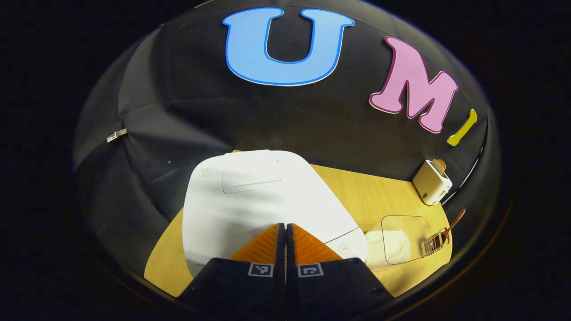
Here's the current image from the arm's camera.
the surface at (173, 156) camera range (cm):
48.7
camera range to the surface at (331, 101) (cm):
33.8
distance from camera to the surface at (181, 96) (cm):
35.0
